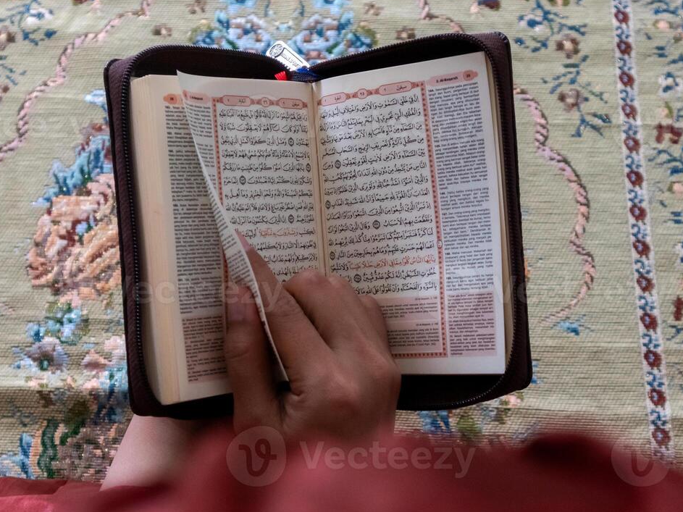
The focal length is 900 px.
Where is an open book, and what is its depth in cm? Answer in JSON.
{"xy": [324, 208], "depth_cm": 50.4}
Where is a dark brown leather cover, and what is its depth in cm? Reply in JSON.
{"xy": [331, 67], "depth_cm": 50.2}
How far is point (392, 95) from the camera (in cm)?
49.1
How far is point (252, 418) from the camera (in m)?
0.45
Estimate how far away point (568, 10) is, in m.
0.72
